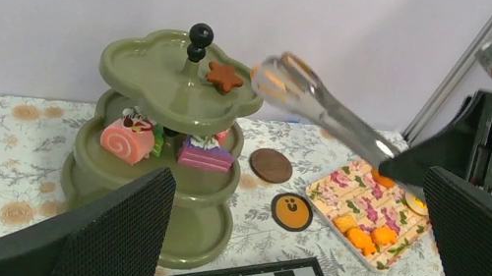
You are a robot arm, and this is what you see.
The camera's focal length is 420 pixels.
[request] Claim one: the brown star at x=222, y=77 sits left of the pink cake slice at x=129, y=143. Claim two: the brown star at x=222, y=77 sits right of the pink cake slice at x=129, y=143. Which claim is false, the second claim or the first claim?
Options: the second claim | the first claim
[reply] the first claim
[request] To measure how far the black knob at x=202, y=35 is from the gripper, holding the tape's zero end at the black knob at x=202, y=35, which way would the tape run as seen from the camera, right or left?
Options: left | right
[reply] right
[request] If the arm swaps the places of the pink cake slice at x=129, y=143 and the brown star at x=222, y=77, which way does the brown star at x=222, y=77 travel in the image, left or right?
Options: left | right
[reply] left
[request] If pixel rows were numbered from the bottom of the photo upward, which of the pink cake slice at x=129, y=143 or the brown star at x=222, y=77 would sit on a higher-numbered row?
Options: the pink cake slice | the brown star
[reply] the brown star
